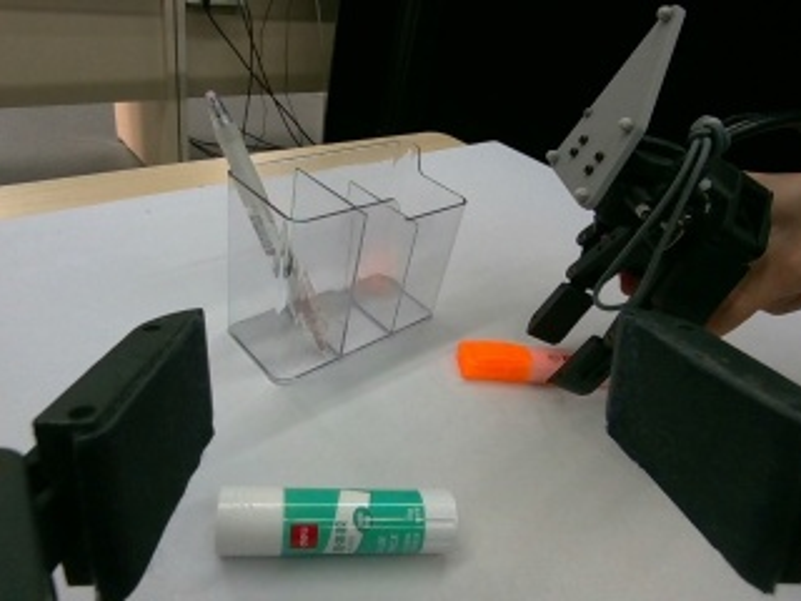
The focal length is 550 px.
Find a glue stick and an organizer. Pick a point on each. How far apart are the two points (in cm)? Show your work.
Glue stick: pixel (336, 522), depth ≈ 21.1 cm
Organizer: pixel (344, 256), depth ≈ 26.9 cm
Gap across the image ≈ 10.8 cm
Depth gap = 26.9 - 21.1 = 5.8 cm
Distance = √(gap across the image² + depth gap²) = √(10.8² + 5.8²) = 12.3 cm
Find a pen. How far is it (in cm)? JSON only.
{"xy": [256, 219], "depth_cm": 26.2}
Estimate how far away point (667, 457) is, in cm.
8.1
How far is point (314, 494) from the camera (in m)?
0.22
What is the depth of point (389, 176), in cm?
34.3
